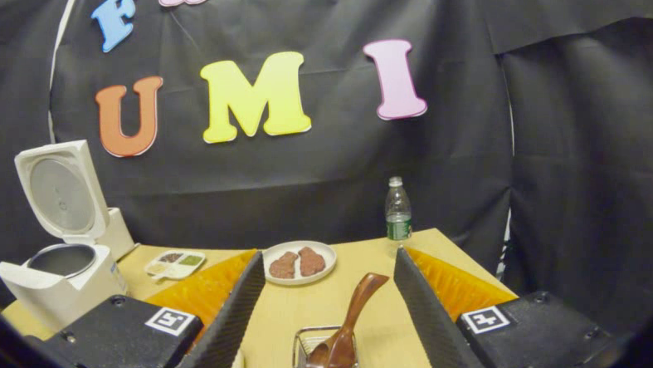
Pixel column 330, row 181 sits 0.827 m from the camera.
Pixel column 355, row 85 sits 0.770 m from the camera.
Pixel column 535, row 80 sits 0.601 m from the camera.
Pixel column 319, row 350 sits 0.279 m from the camera.
